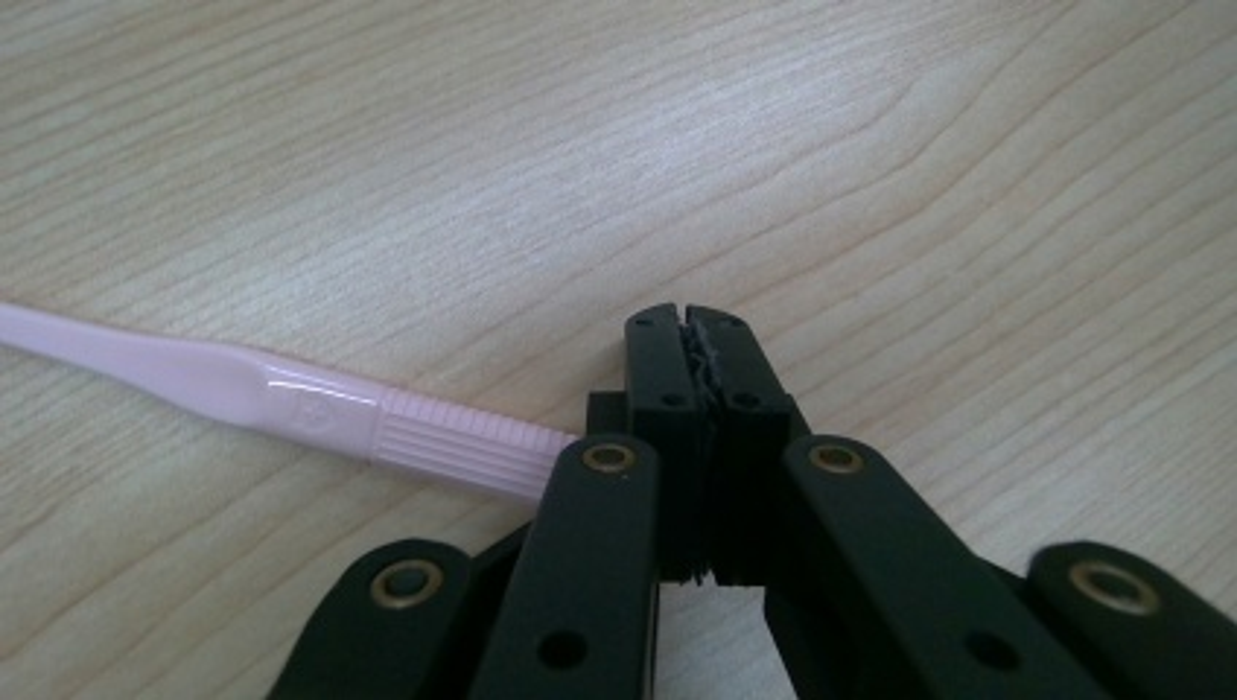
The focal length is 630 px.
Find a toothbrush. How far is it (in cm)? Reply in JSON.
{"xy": [328, 409], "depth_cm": 10.1}
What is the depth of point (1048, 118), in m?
0.120
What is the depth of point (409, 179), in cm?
10.4
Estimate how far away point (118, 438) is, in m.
0.097
